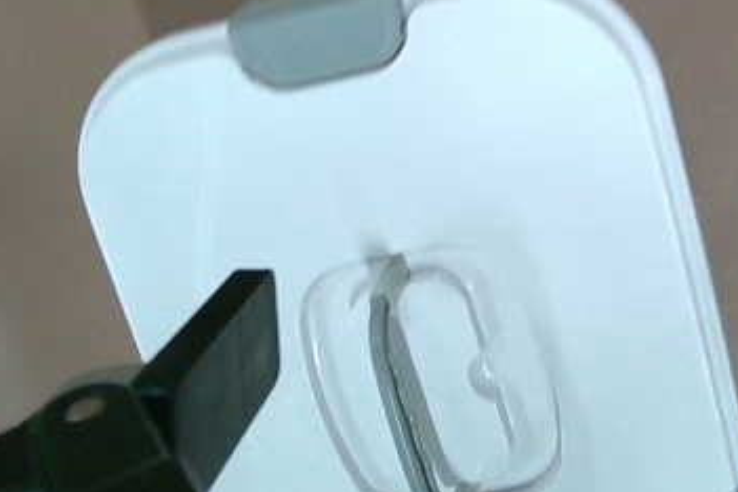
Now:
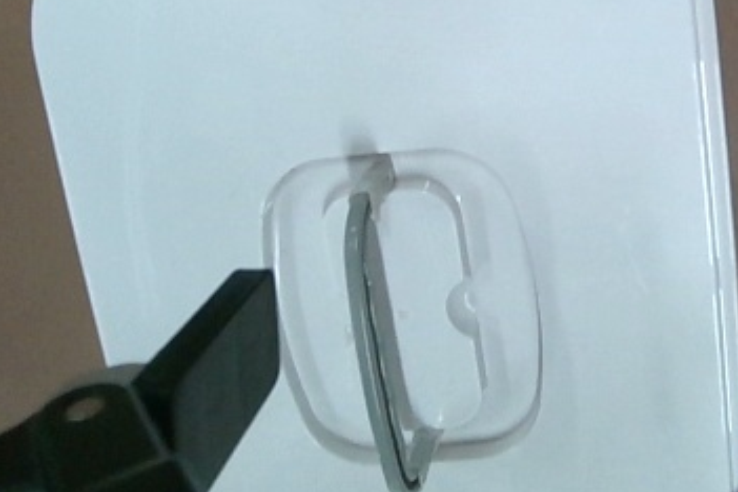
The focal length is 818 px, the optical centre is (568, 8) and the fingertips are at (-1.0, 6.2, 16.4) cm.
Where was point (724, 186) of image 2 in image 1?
[698, 248]
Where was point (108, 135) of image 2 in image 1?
[157, 266]
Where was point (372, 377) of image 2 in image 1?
[404, 442]
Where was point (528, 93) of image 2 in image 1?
[514, 189]
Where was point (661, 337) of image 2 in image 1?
[659, 383]
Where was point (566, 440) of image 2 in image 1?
[588, 480]
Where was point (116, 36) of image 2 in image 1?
[154, 181]
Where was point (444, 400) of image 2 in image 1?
[478, 458]
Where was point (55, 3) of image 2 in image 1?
[100, 158]
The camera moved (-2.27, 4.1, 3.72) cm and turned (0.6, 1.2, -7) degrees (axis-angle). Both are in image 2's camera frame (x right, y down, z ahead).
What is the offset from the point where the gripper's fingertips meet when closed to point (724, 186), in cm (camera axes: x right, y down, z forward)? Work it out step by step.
Match in image 1: (698, 248)
Lens distortion: small
With the camera's turn undone = (698, 248) rotated by (-0.6, -1.2, 7) degrees = (650, 270)
Parallax in y = 270 - 186 = 84 px
Pixels from centre = 270 - 8 = 262 px
Depth = (focal length * move down - pixels from centre * move ahead) / parallax = (818 * 4.1 - 262 * 3.72) / 84 = (3353.8 - 974.64) / 84 = 2379.16 / 84 = 28.3 cm
Right of the camera = (x - centre x) * depth / focal length = (724 - 568) * 28.3 / 818 = 5.4 cm
Down from the camera = (y - centre y) * depth / focal length = (186 - 8) * 28.3 / 818 = 6.2 cm
Offset = (right, down, depth) - fingertips = (5.4, 6.2, 28.3) - (-1.0, 6.2, 16.4) = (6.4, 0.0, 11.9) cm
If I closed now, would that point be between the fingertips? no
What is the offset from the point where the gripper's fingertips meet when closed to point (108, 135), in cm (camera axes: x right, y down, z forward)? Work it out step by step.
Match in image 1: (157, 266)
Lens distortion: small
With the camera's turn undone = (157, 266) rotated by (-0.6, -1.2, 7) degrees = (105, 224)
Parallax in y = 224 - 135 = 89 px
Pixels from centre = 224 - 8 = 216 px
Depth = (focal length * move down - pixels from centre * move ahead) / parallax = (818 * 4.1 - 216 * 3.72) / 89 = (3353.8 - 803.52) / 89 = 2550.28 / 89 = 28.7 cm
Right of the camera: about -16.3 cm
Down from the camera: about 4.5 cm
Offset = (right, down, depth) - fingertips = (-16.3, 4.5, 28.7) - (-1.0, 6.2, 16.4) = (-15.3, -1.7, 12.3) cm
If I closed now, would that point be between the fingertips? no
